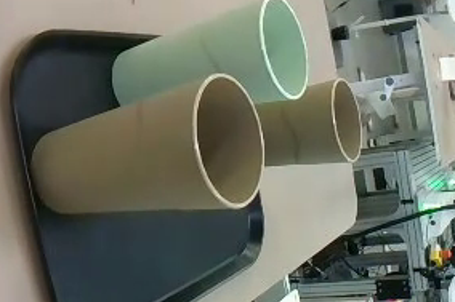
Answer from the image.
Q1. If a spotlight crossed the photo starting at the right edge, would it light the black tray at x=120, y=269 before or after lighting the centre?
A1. After.

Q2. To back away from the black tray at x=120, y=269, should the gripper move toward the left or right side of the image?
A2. Right.

